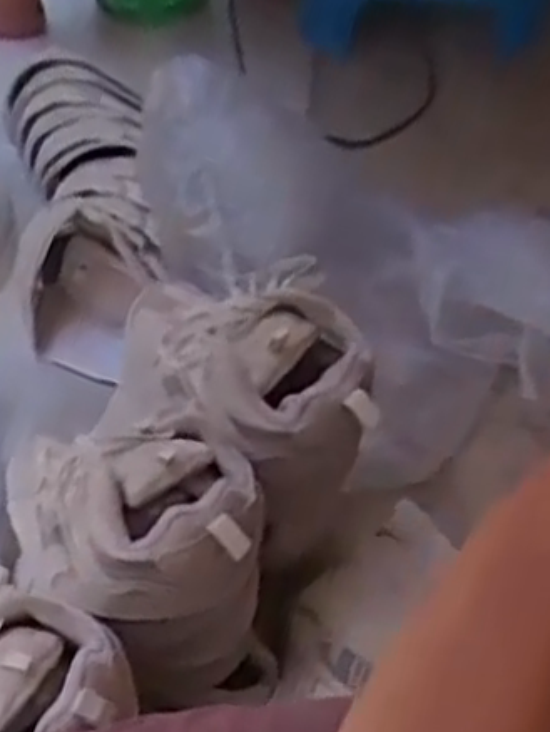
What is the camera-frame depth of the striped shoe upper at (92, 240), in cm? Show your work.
Edge pixels: (69, 56), (104, 385)
Physical span across the line of sight ≈ 34.8 cm
Apparent span = √((104 − 69)² + (385 − 56)²) = 331 px
Focal length ≈ 1120 px
Distance = focal length × physical span / apparent span = 1120 × 34.8 / 331 = 117.8 cm
